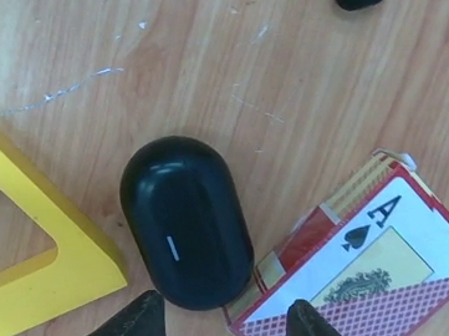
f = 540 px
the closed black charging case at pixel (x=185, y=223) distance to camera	7.1 inches.
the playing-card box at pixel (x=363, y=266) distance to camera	8.1 inches.
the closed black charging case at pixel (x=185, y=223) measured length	2.5 inches.
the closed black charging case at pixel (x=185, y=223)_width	1.5 inches.
